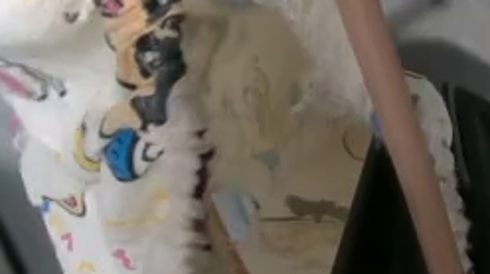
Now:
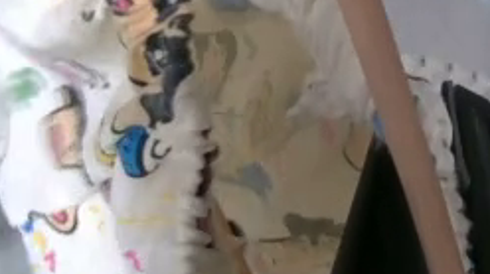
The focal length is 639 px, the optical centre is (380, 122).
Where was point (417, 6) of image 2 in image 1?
out of view
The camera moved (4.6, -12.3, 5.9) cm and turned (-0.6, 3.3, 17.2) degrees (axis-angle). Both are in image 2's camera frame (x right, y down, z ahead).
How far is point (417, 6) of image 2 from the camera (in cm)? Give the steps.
Match in image 1: out of view, so can't triangulate
Estimated depth ≈ 145.2 cm
